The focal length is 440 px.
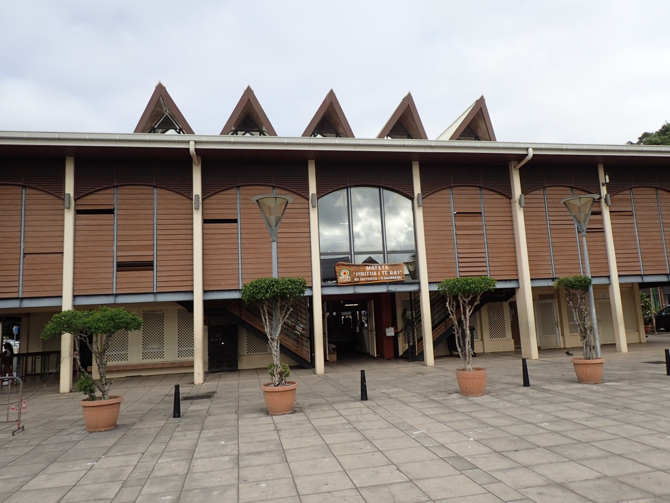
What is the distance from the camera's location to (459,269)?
16.3 metres

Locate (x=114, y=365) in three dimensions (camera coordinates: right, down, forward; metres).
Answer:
(-8.36, 4.30, 16.48)

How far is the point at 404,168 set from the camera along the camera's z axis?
16578 millimetres

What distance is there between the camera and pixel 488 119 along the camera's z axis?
1838 cm

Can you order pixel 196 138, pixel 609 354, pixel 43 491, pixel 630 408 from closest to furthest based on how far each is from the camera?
pixel 43 491 → pixel 630 408 → pixel 196 138 → pixel 609 354

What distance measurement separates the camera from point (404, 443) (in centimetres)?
666

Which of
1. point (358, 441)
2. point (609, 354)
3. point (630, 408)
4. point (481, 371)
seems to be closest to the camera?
point (358, 441)

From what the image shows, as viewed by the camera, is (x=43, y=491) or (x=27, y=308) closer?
(x=43, y=491)

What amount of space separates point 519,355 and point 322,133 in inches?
490

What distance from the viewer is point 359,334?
22.2 meters

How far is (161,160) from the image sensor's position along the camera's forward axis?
14914 mm

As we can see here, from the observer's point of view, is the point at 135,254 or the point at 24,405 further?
the point at 135,254

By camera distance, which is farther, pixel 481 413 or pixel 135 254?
pixel 135 254

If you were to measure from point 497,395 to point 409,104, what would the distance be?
39.4 ft

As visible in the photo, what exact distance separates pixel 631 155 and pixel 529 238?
16.6 ft

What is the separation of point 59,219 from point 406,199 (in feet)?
39.2

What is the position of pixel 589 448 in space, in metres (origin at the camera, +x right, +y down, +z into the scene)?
(3.55, 2.74, 6.09)

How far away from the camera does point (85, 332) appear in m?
8.97

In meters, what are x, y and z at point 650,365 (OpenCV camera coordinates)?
(9.90, 3.57, 13.68)

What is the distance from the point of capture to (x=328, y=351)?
60.7ft

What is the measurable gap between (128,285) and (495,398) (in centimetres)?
1143

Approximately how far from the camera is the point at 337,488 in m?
5.09

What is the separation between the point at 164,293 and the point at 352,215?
7.02 meters
